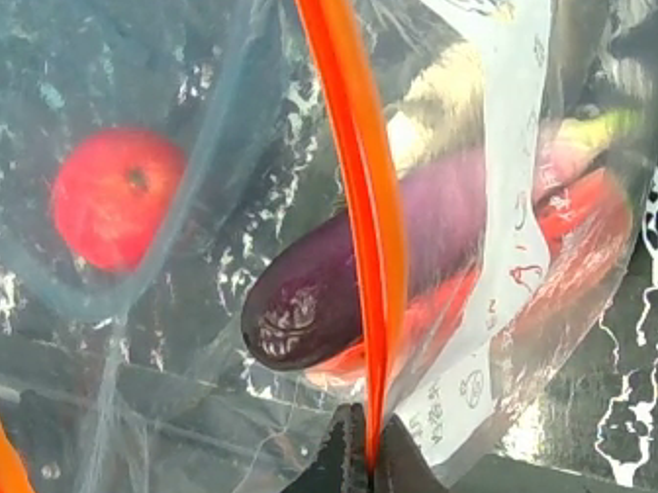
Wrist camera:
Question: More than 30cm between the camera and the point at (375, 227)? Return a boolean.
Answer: False

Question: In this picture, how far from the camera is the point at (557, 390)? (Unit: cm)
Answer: 33.4cm.

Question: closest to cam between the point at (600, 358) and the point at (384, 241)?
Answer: The point at (384, 241).

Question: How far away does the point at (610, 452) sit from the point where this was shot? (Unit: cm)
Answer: 32.2cm.

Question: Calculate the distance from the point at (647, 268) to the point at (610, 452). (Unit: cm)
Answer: 8.2cm.

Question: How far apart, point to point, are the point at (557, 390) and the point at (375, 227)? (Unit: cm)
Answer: 24.8cm.

